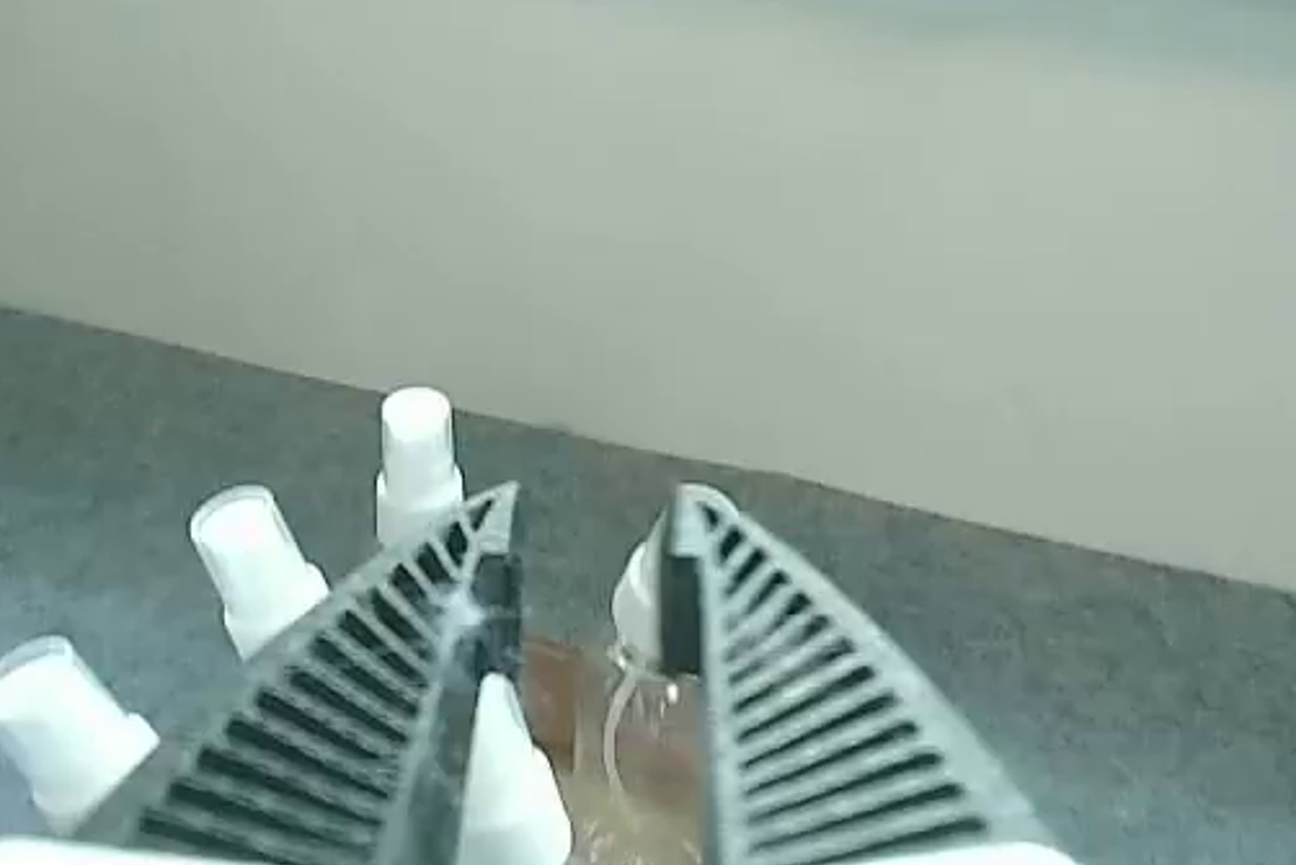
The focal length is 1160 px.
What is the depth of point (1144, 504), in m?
0.46
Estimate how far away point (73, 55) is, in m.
0.52
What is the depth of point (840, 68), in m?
0.42
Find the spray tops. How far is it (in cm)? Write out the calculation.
Position in the image: (416, 442)
Opposite edges: (383, 464), (458, 464)
Span in pixels = 458 - 383 = 75 px
Actual span ≈ 1.9 cm
Distance = focal length · actual span / span in pixels = 1160 · 1.9 / 75 = 29.4 cm
